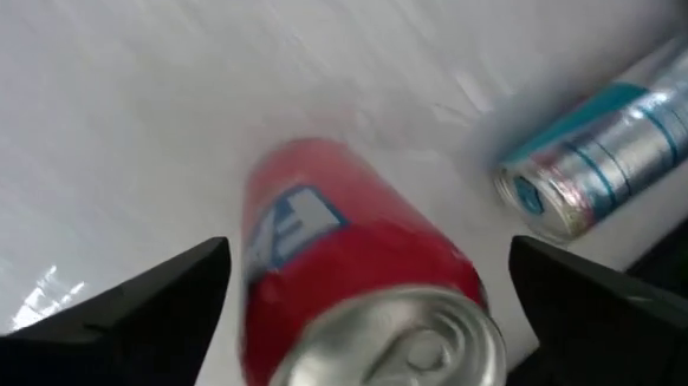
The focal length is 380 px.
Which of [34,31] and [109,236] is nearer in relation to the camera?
[34,31]

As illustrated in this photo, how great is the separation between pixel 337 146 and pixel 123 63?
0.334 feet

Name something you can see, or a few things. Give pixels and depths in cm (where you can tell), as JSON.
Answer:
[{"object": "blue-and-silver slim can", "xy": [624, 143], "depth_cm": 18.0}, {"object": "red can", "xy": [358, 286]}]

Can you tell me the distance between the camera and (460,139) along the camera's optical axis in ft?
0.688

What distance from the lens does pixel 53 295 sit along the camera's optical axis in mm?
190

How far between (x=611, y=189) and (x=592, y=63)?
0.254 feet

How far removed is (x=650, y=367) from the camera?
6.9 cm

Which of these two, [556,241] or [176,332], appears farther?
[556,241]

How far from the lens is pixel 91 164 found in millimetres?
174

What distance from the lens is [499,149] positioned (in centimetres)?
21.7

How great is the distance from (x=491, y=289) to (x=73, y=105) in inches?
9.82

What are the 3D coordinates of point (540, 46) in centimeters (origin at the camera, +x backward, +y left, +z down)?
(-20.2, -10.4, -7.7)

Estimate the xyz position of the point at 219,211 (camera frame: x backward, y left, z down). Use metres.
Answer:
(-0.194, 0.063, 0.010)

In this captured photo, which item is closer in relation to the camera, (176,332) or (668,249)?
(176,332)

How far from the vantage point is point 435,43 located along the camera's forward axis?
0.622 ft

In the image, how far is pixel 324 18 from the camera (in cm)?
17.4

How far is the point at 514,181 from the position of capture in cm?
19.9

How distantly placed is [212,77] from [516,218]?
0.615 feet
